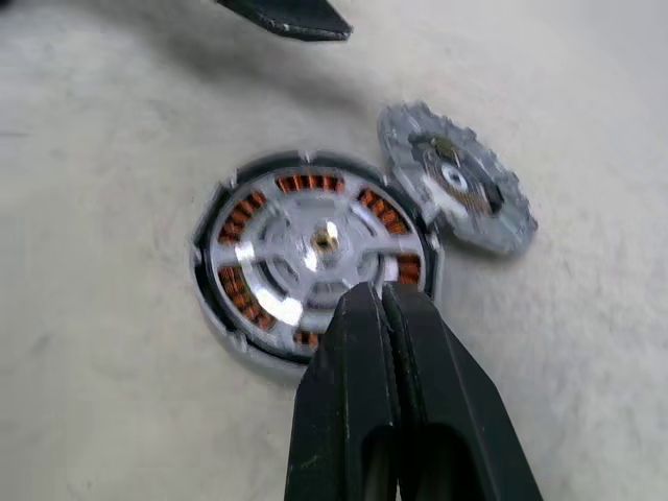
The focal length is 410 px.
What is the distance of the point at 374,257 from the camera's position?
15.1 cm

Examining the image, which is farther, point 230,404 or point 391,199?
point 391,199

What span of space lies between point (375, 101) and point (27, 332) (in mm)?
191

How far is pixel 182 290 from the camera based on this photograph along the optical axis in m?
0.15

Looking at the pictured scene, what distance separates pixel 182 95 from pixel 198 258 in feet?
0.34

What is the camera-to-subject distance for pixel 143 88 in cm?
19.5

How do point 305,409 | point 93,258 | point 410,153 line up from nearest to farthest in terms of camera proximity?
point 305,409
point 93,258
point 410,153

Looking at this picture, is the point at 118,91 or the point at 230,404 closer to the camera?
the point at 230,404

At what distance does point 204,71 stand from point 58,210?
0.10 metres

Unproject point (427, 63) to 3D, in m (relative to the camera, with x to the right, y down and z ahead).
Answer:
(0.063, -0.120, 0.261)

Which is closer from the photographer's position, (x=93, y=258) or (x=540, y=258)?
(x=93, y=258)

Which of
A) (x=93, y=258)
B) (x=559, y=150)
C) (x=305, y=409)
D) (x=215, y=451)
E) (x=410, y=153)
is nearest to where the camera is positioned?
(x=305, y=409)

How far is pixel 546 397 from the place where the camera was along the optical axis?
159mm

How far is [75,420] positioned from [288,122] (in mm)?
152

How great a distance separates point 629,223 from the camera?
0.23m

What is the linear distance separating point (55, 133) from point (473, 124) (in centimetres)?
21.2

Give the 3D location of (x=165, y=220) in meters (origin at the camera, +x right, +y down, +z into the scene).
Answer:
(-0.065, -0.012, 0.162)

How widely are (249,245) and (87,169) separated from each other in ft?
0.26

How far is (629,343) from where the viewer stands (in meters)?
0.18

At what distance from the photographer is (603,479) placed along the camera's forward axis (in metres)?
0.15

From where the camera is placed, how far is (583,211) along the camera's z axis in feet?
0.73

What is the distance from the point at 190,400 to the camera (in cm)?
13.1

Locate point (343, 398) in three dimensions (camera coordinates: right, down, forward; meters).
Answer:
(0.002, 0.022, 0.061)
